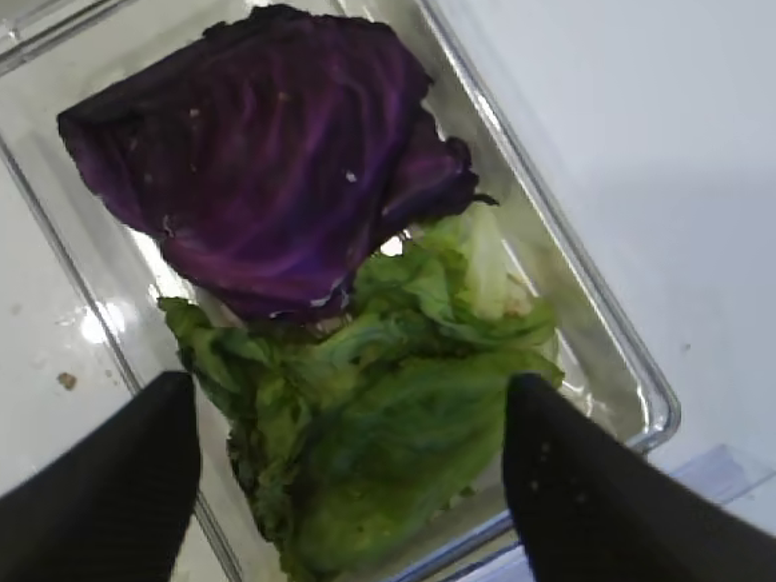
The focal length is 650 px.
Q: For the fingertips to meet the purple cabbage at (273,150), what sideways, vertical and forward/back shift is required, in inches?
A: 0.9 to the left, 1.1 up and 3.7 forward
